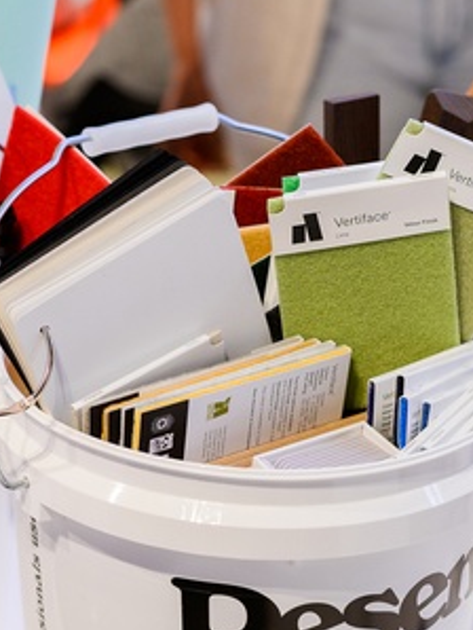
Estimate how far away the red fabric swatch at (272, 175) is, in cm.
65.7
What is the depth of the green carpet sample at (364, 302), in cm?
60.4
